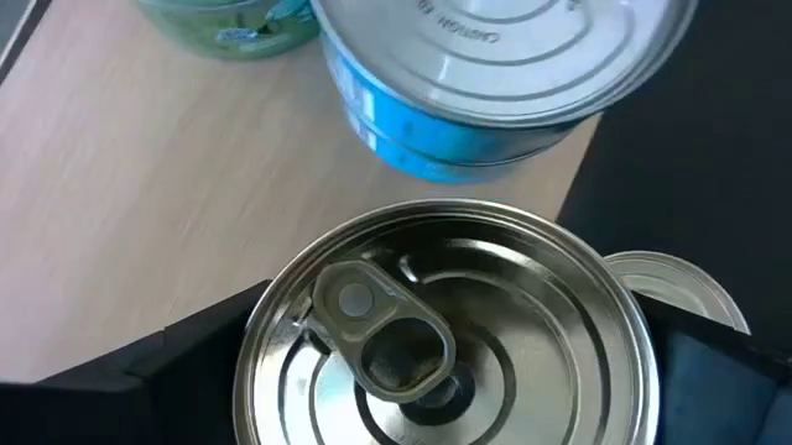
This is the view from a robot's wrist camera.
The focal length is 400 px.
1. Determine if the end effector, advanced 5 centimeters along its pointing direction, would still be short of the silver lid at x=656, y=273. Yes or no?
no
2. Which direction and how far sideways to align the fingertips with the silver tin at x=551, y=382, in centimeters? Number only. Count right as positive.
2.0
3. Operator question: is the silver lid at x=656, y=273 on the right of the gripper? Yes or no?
yes
